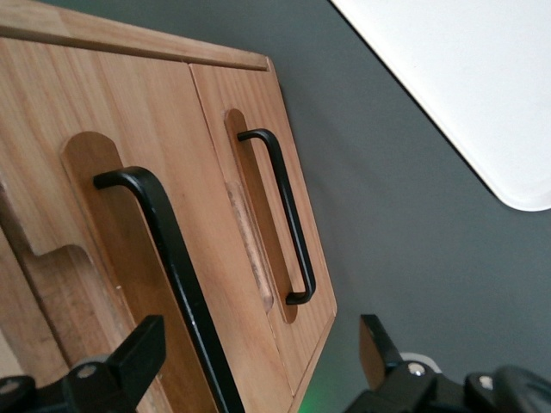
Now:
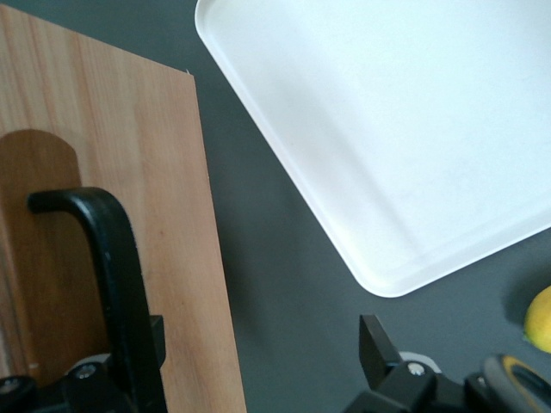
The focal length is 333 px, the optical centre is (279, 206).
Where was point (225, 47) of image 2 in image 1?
out of view
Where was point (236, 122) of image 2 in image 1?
[346, 52]
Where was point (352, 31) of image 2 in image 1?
out of view
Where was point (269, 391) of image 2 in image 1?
[394, 322]
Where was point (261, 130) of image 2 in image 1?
[378, 56]
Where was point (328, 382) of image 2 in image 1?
[461, 305]
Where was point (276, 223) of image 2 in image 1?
[399, 154]
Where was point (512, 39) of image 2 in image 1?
out of view
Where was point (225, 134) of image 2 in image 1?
[333, 68]
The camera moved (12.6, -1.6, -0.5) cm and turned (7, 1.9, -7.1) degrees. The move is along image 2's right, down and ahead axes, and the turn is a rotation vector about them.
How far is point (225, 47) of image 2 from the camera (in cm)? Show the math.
Match in image 1: out of view, so can't triangulate
Estimated depth ≈ 37.1 cm
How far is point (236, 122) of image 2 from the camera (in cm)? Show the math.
Match in image 1: (346, 52)
Lens distortion: small
Corrected for the turn = (346, 52) rotated by (-7, -1.9, 7.1) degrees = (347, 108)
Shift in x = 347 - 236 = 111 px
Pixels from centre = 347 - 279 = 68 px
Depth = (focal length · move right - pixels from centre · move ahead) / shift = (333 · 12.6 - 68 · (-0.5)) / 111 = (4195.8 - (-34)) / 111 = 4229.8 / 111 = 38.1 cm
